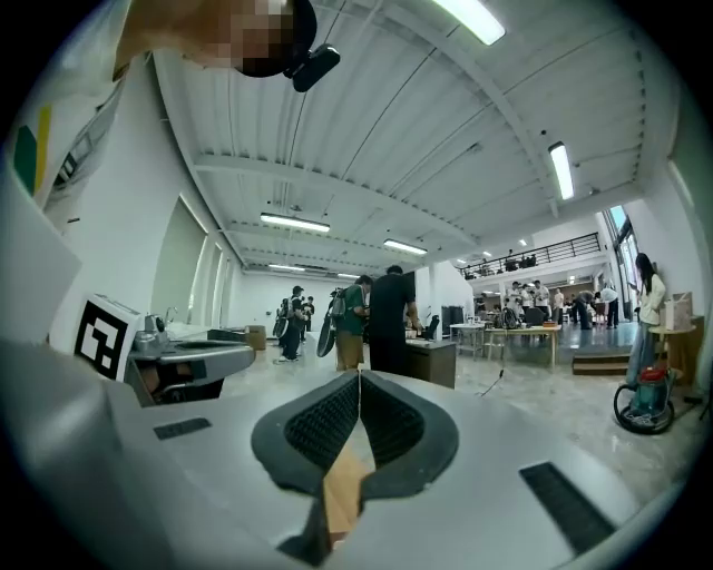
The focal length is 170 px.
distant one of pixel [339, 224], pixel [313, 148]: pixel [339, 224]
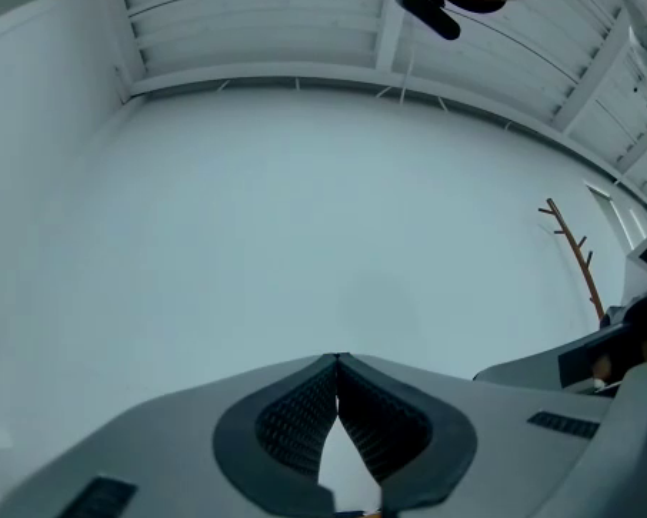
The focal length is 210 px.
distant one of pixel [404, 84], pixel [532, 250]: pixel [404, 84]
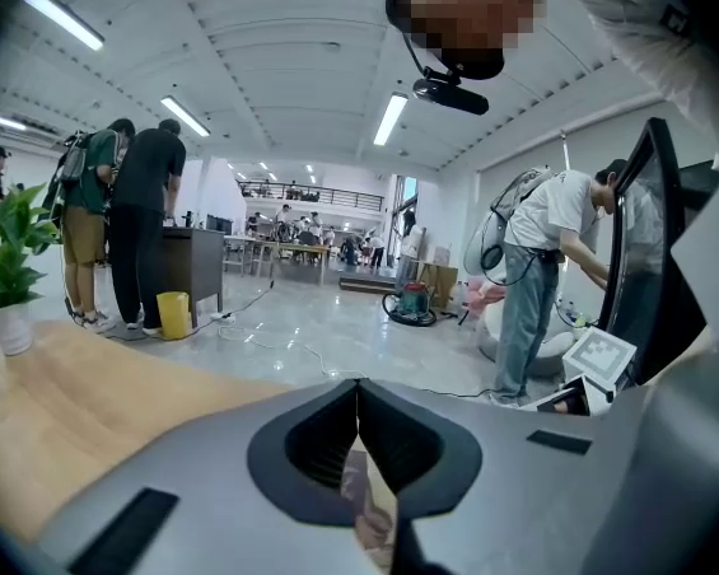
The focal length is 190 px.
distant one of pixel [461, 169], pixel [421, 372]: pixel [461, 169]
